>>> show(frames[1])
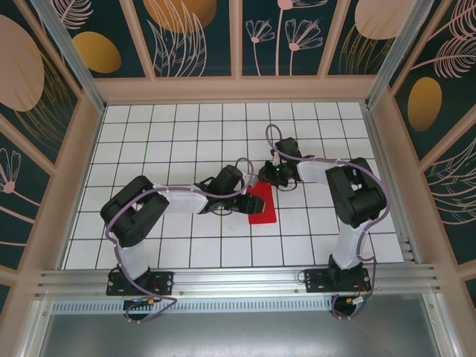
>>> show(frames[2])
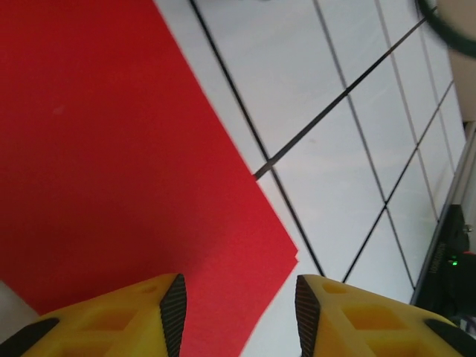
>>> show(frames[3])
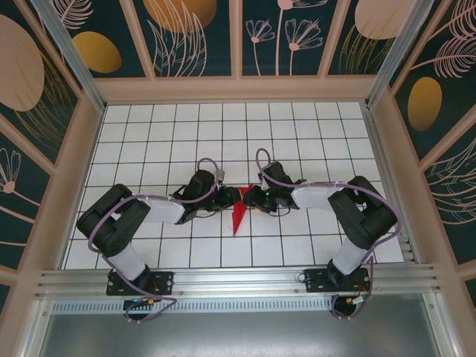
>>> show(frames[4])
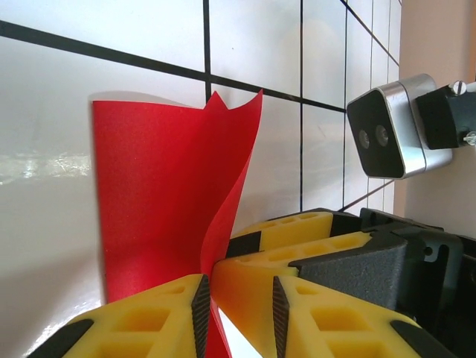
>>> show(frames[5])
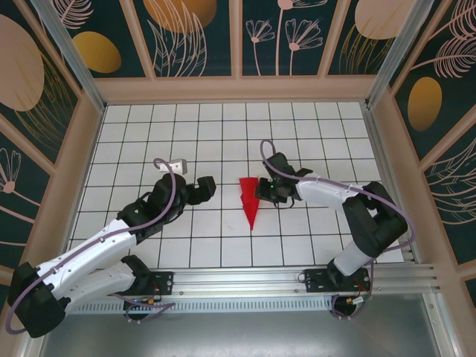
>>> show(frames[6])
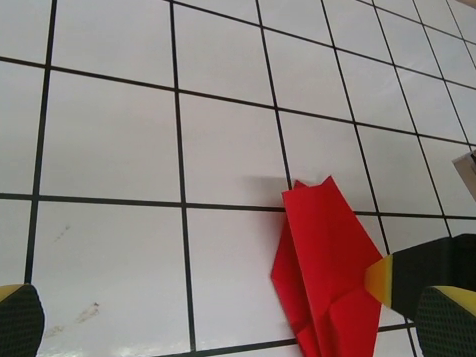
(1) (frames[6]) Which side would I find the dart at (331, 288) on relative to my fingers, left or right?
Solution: right
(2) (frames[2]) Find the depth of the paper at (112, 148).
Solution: 101mm
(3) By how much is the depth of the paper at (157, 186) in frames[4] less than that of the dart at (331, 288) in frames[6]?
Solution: 191mm
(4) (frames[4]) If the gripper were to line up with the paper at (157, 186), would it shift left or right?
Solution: left
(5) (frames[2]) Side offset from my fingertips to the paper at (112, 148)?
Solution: 44mm to the left
